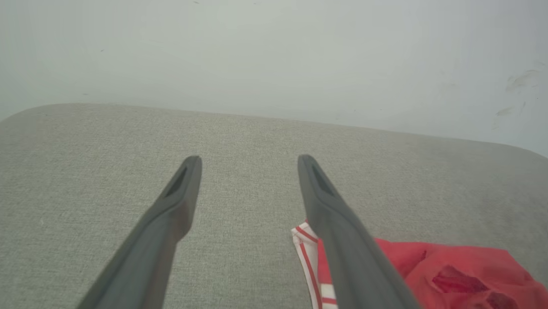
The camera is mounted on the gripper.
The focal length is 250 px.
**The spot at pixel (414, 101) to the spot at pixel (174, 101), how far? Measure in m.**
0.624 metres

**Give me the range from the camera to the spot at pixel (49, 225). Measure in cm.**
21.1 centimetres

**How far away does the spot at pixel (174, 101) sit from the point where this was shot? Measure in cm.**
59.0 centimetres

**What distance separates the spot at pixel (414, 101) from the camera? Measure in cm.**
65.6 centimetres

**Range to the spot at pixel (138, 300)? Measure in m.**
0.053 metres

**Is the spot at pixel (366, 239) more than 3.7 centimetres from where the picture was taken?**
yes

